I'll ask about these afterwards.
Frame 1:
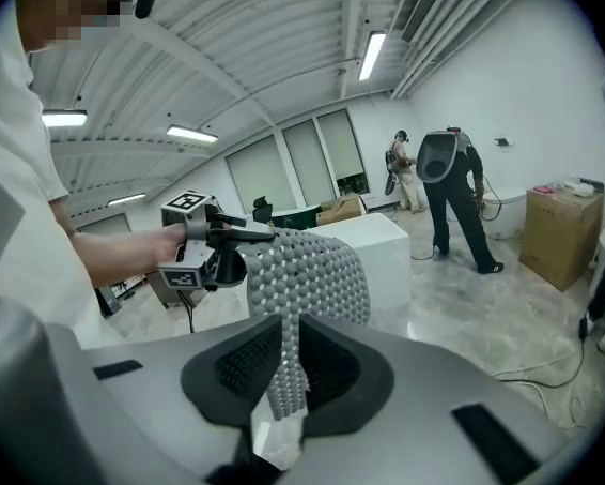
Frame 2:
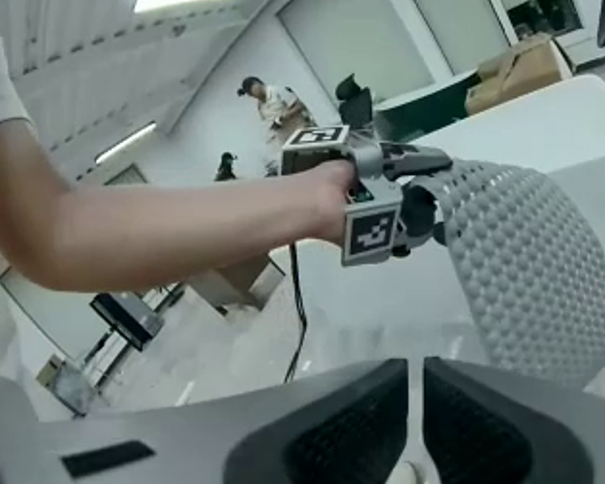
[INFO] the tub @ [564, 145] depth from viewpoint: 0.5m
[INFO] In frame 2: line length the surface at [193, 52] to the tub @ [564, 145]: 5.0m
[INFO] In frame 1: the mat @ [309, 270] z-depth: 0.3m
